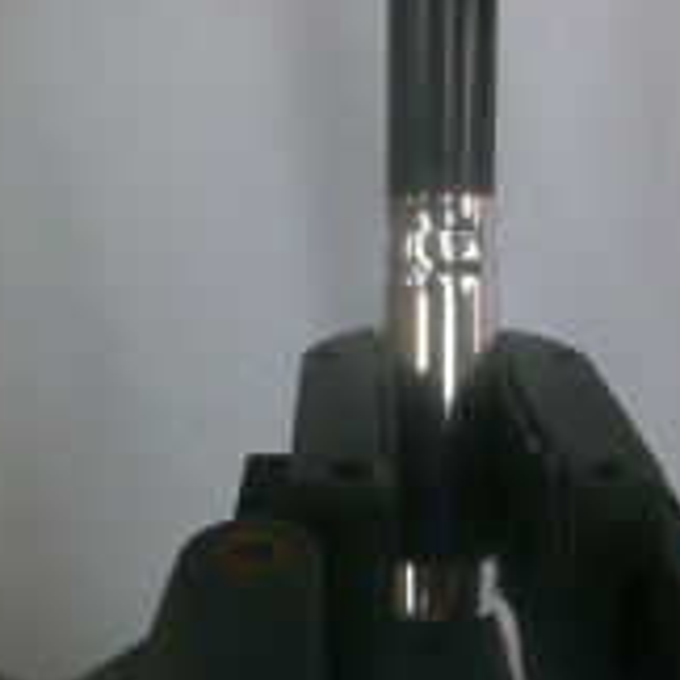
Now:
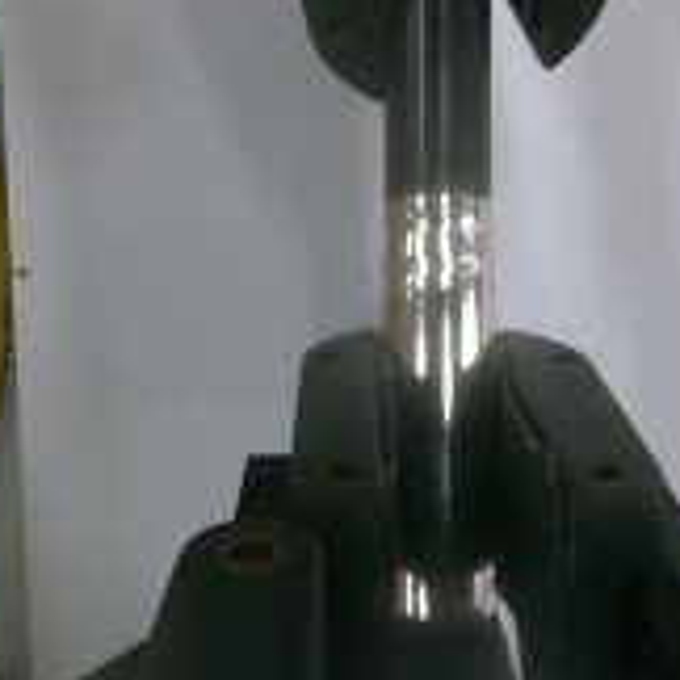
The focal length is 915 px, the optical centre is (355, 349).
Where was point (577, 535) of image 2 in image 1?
on the gripper
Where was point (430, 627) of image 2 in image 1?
moved
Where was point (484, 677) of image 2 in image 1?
on the gripper
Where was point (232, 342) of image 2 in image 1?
[131, 374]
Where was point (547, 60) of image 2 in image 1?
moved
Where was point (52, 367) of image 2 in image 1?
out of view
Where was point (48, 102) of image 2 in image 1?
out of view
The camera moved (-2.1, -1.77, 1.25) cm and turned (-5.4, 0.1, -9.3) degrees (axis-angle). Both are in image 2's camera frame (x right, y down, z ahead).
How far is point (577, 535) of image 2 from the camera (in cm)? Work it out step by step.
In image 1: it moves with the camera, so can't triangulate
Estimated depth ≈ 7.1 cm
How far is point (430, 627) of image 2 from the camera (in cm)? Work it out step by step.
In image 1: it moved, so can't triangulate
Estimated depth ≈ 8.7 cm
